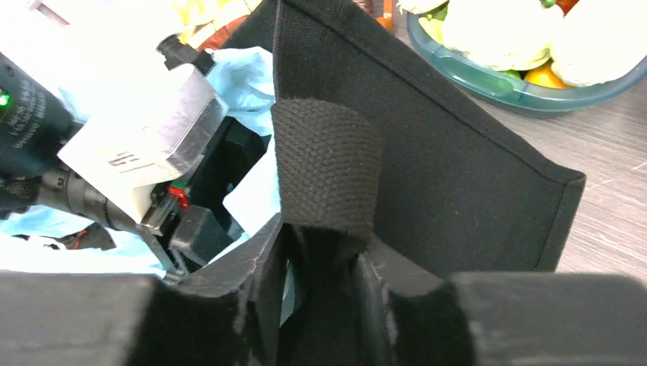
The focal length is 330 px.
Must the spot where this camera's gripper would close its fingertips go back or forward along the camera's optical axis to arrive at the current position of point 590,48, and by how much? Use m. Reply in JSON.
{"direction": "forward", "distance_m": 0.129}

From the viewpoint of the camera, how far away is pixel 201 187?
17.3cm

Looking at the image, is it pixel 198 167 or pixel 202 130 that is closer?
pixel 202 130

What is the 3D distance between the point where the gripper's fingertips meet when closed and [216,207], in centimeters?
7.5

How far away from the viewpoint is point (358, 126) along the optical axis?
0.10 metres

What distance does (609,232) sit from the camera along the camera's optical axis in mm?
334

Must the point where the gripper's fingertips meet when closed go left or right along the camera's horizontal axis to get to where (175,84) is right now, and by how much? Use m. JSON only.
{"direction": "left", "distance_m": 0.053}

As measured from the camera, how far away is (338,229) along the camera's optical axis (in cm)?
9.8

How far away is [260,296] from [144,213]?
104 millimetres

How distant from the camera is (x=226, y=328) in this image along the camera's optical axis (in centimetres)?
6.1

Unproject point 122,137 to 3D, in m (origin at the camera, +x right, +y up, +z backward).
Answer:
(-0.074, 0.017, -0.119)

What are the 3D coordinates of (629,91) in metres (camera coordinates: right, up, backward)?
(0.347, 0.105, -0.373)

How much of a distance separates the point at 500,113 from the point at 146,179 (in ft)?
1.32

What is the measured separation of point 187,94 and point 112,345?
10.7 centimetres

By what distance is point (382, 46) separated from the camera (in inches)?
6.53

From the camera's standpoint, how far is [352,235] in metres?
0.10

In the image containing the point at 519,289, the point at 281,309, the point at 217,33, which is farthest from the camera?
the point at 217,33

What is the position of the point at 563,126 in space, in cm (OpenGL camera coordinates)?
(27.8, 6.8, -38.1)

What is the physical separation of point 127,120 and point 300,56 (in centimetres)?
7.3

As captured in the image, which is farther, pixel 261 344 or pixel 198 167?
pixel 198 167

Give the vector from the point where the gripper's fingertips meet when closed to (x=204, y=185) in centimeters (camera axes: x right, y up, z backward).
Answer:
(-6.1, 1.6, -2.7)

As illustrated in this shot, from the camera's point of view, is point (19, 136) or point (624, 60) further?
point (624, 60)

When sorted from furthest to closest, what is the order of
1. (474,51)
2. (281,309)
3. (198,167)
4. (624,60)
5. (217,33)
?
(217,33) > (474,51) > (624,60) > (198,167) > (281,309)

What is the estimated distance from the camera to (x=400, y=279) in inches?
2.98

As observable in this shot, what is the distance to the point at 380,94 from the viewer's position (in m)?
0.17

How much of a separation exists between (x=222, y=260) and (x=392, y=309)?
49 millimetres

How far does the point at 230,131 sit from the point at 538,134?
1.196 ft
